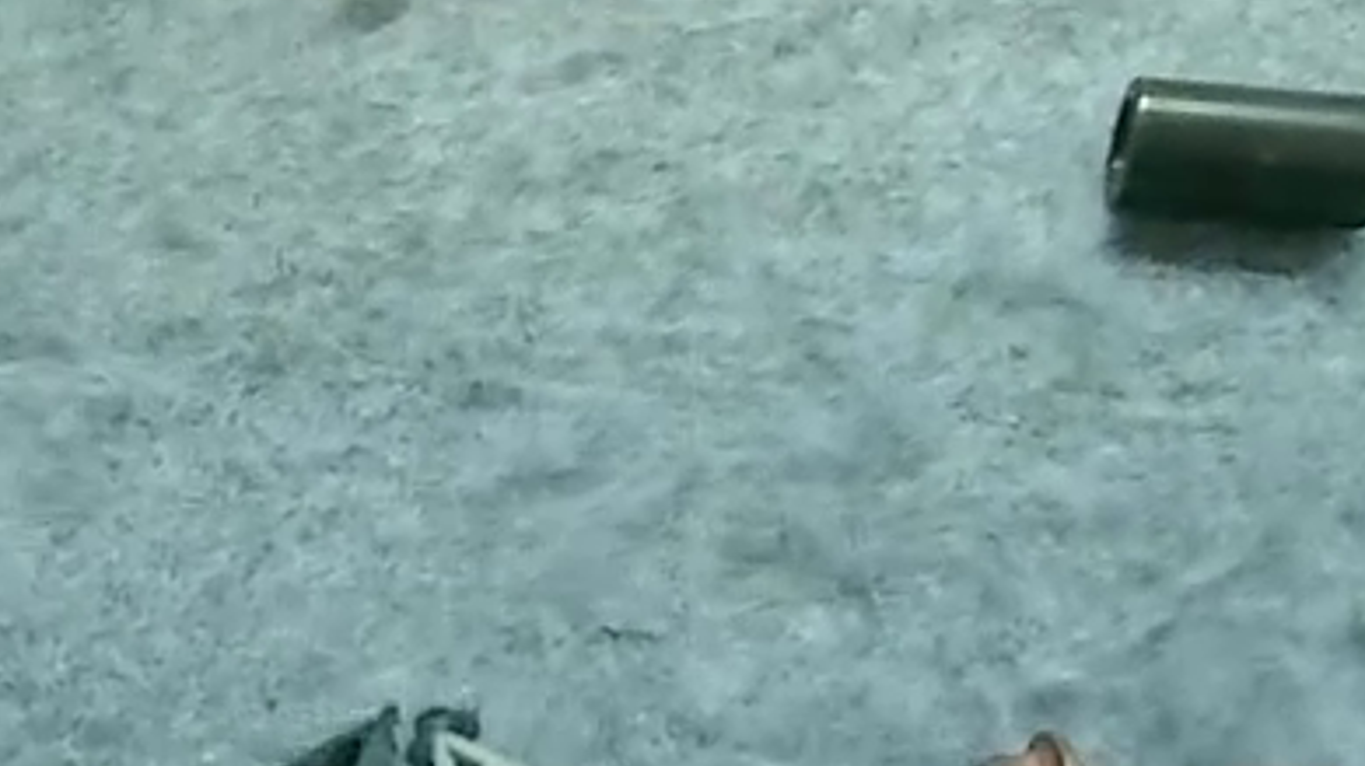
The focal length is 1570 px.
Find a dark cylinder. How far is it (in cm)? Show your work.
Location: (1202, 152)
Endpoints: (1249, 223), (1259, 87)
Apparent size = √((1259 − 1249)² + (223 − 87)²) = 136 px
Real size ≈ 1.8 cm
Distance from the camera = focal length × real size ÷ apparent size = 1570 × 1.8 ÷ 136 = 20.8 cm
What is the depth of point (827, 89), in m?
0.244
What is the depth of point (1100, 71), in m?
0.239
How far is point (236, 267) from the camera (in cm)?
24.0
